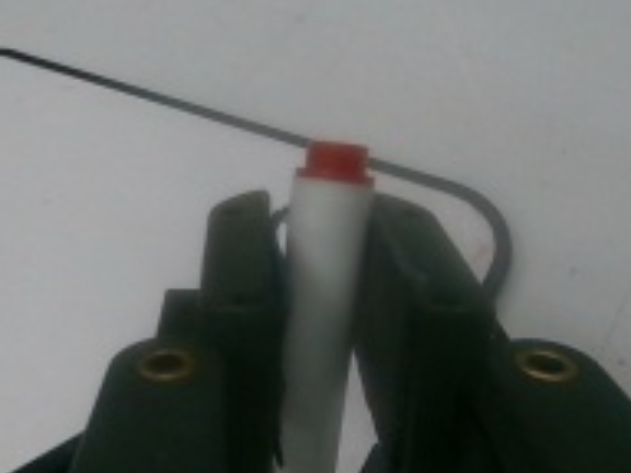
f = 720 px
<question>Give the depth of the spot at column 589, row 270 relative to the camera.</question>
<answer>It's about 161 millimetres away.</answer>
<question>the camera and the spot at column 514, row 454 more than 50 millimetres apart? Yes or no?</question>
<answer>yes</answer>
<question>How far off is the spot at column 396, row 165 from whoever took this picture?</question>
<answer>The spot at column 396, row 165 sits about 183 millimetres away.</answer>
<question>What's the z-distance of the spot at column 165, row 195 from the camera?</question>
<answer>Around 191 millimetres.</answer>
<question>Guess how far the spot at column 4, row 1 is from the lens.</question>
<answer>Depth: 272 millimetres.</answer>
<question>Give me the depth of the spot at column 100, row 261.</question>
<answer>The depth is 182 millimetres.</answer>
